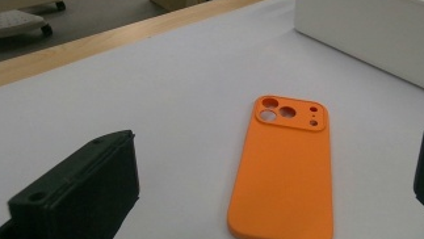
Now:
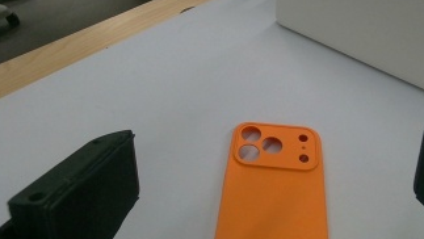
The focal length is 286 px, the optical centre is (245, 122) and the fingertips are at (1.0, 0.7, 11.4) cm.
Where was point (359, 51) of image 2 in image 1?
[365, 53]
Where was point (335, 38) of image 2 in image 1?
[345, 42]
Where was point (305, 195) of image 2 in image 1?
[313, 148]
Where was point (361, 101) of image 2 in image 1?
[365, 91]
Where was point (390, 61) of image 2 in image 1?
[391, 61]
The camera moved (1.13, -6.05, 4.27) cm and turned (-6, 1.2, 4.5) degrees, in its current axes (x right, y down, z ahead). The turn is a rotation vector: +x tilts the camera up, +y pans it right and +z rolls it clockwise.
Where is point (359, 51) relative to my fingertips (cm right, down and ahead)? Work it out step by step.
Same point in image 1: (365, 53)
Lens distortion: small
With the camera's turn undone = (365, 53) rotated by (6, -1.2, -4.5) degrees = (355, 12)
Shift in y = 12 - 51 = -39 px
Pixels from centre = 12 - 122 = -110 px
Depth = (focal length * move down - pixels from centre * move ahead) / shift = (286 * (-6.05) - (-110) * 4.27) / (-39) = (-1730.3 - (-469.7)) / (-39) = -1260.6 / (-39) = 32.3 cm
Right of the camera = (x - centre x) * depth / focal length = (359 - 245) * 32.3 / 286 = 12.9 cm
Down from the camera = (y - centre y) * depth / focal length = (51 - 122) * 32.3 / 286 = -8.0 cm
From the fingertips = (right, down, depth) - fingertips = (12.9, -8.0, 32.3) - (1.0, 0.7, 11.4) = (11.9, -8.7, 20.9) cm
If I closed now, would that point be between the fingertips? no
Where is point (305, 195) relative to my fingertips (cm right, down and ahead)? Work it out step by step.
Same point in image 1: (313, 148)
Lens distortion: small
With the camera's turn undone = (313, 148) rotated by (6, -1.2, -4.5) degrees = (307, 113)
Shift in y = 113 - 195 = -82 px
Pixels from centre = 113 - 122 = -9 px
Depth = (focal length * move down - pixels from centre * move ahead) / shift = (286 * (-6.05) - (-9) * 4.27) / (-82) = (-1730.3 - (-38.43)) / (-82) = -1691.87 / (-82) = 20.6 cm
Right of the camera = (x - centre x) * depth / focal length = (305 - 245) * 20.6 / 286 = 4.3 cm
Down from the camera = (y - centre y) * depth / focal length = (195 - 122) * 20.6 / 286 = 5.3 cm
From the fingertips = (right, down, depth) - fingertips = (4.3, 5.3, 20.6) - (1.0, 0.7, 11.4) = (3.3, 4.6, 9.2) cm
If I closed now, would that point be between the fingertips? no
